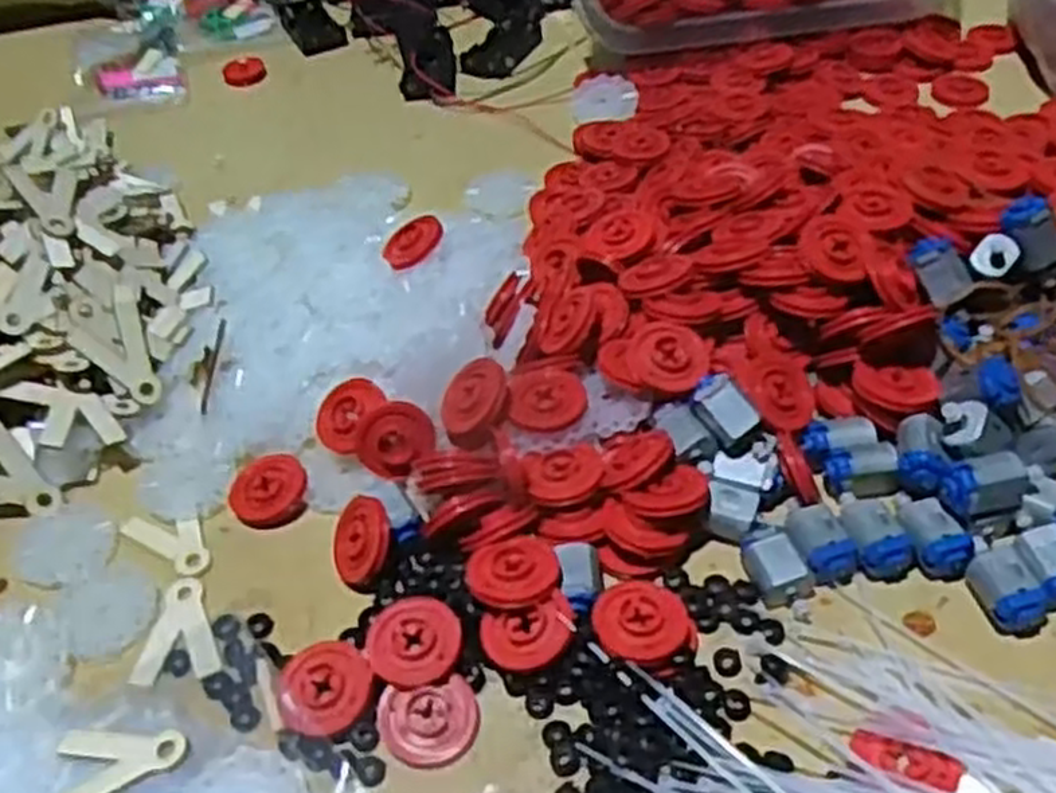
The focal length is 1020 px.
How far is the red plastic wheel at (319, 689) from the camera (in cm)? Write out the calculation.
Edge pixels: (277, 689), (374, 689)
Physical span ≈ 3.3 cm
Span in the image = 374 - 277 = 97 px
Depth = focal length * physical span / span in the image = 1020 * 3.3 / 97 = 34.7 cm
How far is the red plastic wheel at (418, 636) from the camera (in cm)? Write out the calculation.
Edge pixels: (364, 643), (462, 642)
Physical span ≈ 3.4 cm
Span in the image = sqrt((462 - 364)^2 + (643 - 642)^2) = 98 px
Depth = focal length * physical span / span in the image = 1020 * 3.4 / 98 = 35.4 cm
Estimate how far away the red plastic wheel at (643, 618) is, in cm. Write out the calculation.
Edge pixels: (591, 624), (695, 625)
Physical span ≈ 3.6 cm
Span in the image = sqrt((695 - 591)^2 + (625 - 624)^2) = 104 px
Depth = focal length * physical span / span in the image = 1020 * 3.6 / 104 = 35.3 cm
